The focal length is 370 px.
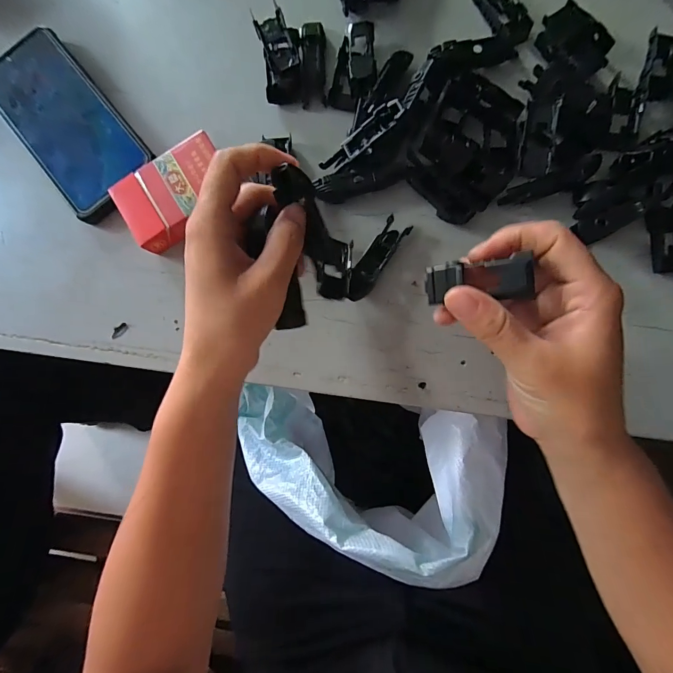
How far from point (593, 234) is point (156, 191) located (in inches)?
12.67

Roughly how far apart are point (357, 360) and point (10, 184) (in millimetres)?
330

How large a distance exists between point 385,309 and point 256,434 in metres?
0.208

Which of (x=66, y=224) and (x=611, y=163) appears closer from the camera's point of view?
(x=611, y=163)

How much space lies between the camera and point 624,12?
298mm

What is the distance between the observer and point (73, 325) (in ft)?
0.988

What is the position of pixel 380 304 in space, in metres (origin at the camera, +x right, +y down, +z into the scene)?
(0.034, -0.025, 0.285)

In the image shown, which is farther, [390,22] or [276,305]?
[390,22]

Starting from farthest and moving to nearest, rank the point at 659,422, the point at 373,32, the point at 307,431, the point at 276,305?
the point at 307,431 > the point at 373,32 > the point at 659,422 > the point at 276,305

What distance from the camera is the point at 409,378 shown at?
0.280 metres

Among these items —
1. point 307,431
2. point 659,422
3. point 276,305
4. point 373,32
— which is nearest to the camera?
point 276,305

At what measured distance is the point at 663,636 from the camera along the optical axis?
0.208 m

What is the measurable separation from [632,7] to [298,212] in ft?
1.099

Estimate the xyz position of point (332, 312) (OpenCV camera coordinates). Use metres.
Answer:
(-0.003, -0.019, 0.286)

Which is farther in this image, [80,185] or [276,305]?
[80,185]

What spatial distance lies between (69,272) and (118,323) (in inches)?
2.35

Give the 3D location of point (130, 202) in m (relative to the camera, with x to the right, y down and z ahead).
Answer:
(-0.158, -0.103, 0.284)

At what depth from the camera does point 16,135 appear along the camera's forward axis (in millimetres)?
310

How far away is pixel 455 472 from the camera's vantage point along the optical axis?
0.334 m

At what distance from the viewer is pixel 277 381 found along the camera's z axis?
280 mm

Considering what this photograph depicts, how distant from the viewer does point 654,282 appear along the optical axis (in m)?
0.271

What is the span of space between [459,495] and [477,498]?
16 mm

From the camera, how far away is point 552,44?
29.0 cm
